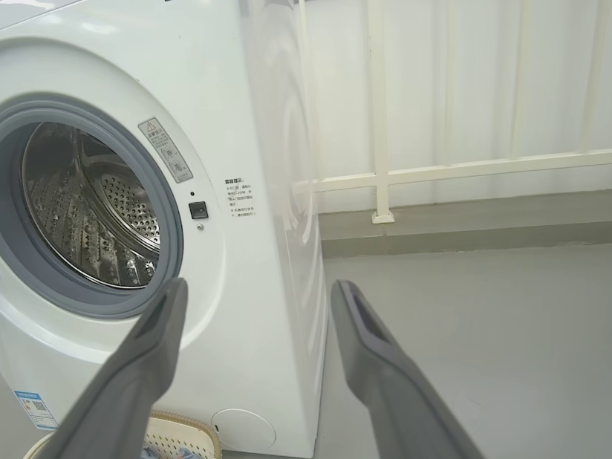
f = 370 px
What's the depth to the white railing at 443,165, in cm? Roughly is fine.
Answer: 120 centimetres
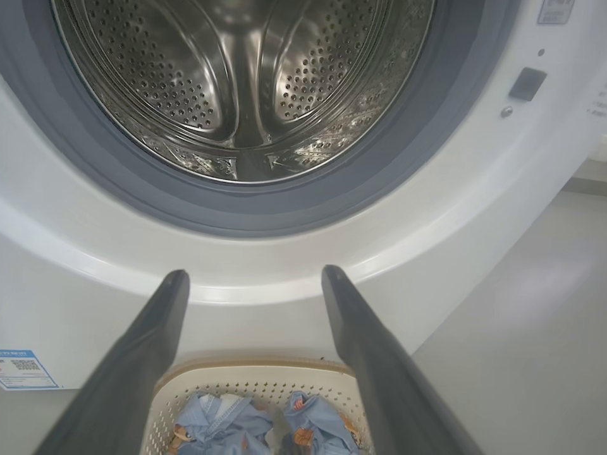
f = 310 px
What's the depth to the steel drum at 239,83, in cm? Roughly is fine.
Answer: 49 centimetres
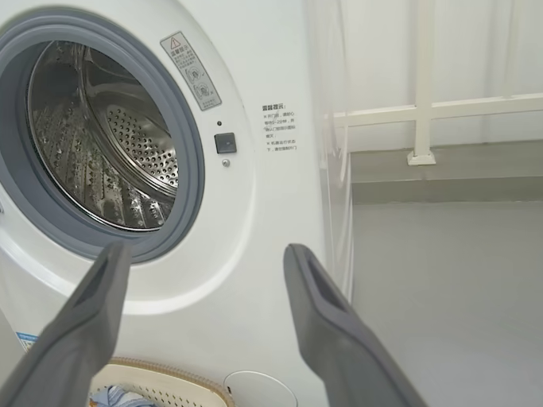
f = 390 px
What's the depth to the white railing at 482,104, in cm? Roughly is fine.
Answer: 110 centimetres
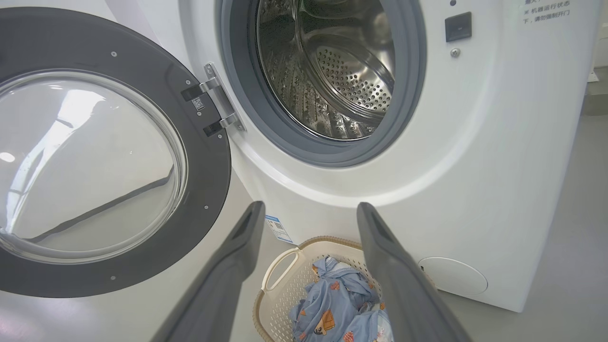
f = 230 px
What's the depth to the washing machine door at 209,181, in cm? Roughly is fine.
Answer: 48 centimetres
